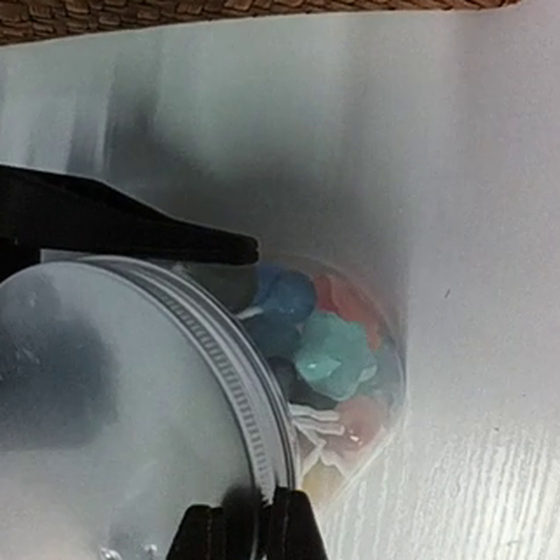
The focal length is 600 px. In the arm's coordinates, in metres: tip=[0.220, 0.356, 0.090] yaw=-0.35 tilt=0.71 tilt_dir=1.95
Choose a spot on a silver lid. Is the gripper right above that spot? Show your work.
Silver lid: pixel (102, 443)
Where the gripper would land: (357, 422)
Offset right in the picture ≈ -0.026 m
Offset up in the picture ≈ 0.011 m (measured in the arm's xy plane; from this camera angle, the point appears below the landing spot)
Picture right, in the arm's axes = (cos(yaw), sin(yaw)) = (cos(-0.35), sin(-0.35)) = (0.939, -0.343)
Picture up, in the arm's axes = (-sin(yaw), cos(yaw)) = (0.343, 0.939)
Move = offset right × picture right + offset up × picture up = -0.026 × (0.939, -0.343) + 0.011 × (0.343, 0.939) = (-0.021, 0.019) m
Goal = tip + move = (0.220, 0.356) + (-0.021, 0.019) = (0.199, 0.375) m
Distance to move = √((-0.021)² + 0.019²) = 0.028 m
Lined up (within 0.02 m)? 0.028 ≥ 0.02, so no
